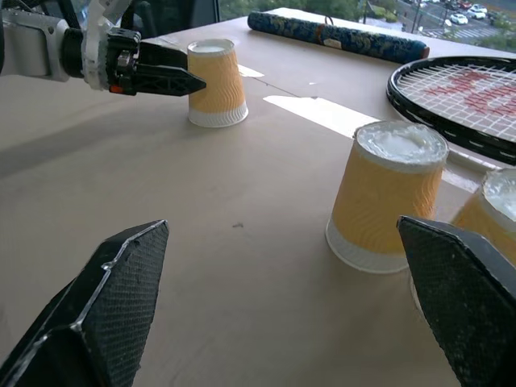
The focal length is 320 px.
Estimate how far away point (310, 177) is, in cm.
29.1
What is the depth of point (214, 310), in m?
0.198
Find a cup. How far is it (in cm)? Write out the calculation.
Position in the image: (215, 106)
Endpoints: (217, 39), (218, 126)
Size in pixels = √((218 − 217)² + (126 − 39)²) = 87 px
True size ≈ 9.3 cm
Distance from the camera = focal length × true size / size in pixels = 320 × 9.3 / 87 = 34.2 cm
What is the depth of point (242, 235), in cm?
24.4
